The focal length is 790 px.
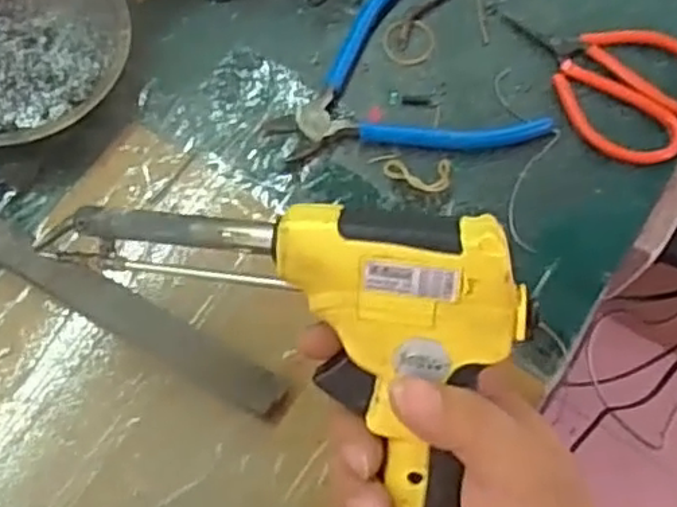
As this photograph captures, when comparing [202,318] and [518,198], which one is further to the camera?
[518,198]

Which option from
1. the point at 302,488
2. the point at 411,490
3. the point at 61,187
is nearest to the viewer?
the point at 411,490

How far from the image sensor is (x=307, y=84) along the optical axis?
44.9 centimetres

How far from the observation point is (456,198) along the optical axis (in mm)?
431

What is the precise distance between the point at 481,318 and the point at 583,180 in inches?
7.18

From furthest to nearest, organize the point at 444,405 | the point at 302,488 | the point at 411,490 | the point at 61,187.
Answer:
the point at 61,187 > the point at 302,488 > the point at 411,490 > the point at 444,405

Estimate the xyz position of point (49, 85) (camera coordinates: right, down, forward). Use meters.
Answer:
(-0.164, -0.095, 0.427)

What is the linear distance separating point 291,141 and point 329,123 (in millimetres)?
23

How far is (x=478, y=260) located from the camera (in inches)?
11.16

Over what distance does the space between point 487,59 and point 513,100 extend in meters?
0.029

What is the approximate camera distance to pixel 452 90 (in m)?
0.456

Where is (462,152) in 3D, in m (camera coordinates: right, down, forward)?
(0.066, -0.055, 0.440)

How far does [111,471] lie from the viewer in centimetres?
37.0

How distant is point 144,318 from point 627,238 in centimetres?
25.2

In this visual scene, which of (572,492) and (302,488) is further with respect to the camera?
(302,488)

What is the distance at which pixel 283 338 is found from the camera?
0.382 m

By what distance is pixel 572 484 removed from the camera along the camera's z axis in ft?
1.042

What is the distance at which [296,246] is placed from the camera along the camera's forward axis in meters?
0.290

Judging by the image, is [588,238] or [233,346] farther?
[588,238]

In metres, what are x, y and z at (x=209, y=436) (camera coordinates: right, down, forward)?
(-0.062, 0.087, 0.377)

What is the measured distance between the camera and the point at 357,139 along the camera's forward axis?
17.23 inches

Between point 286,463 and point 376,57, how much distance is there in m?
0.233

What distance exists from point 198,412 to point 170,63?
204 mm
